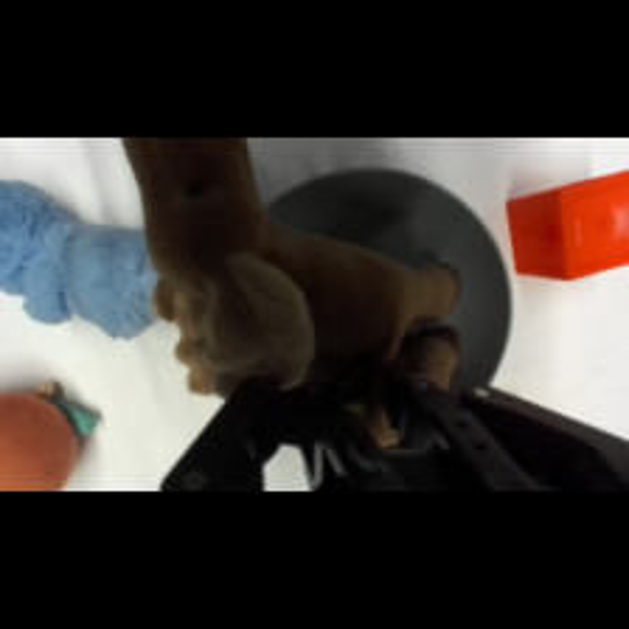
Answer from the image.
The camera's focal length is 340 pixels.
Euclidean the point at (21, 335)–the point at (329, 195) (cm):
25.0
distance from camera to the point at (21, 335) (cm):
25.4
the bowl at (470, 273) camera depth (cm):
21.9
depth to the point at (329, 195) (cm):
20.3
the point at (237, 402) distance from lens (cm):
10.7
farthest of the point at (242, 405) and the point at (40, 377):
point at (40, 377)
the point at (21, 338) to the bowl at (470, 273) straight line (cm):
32.5
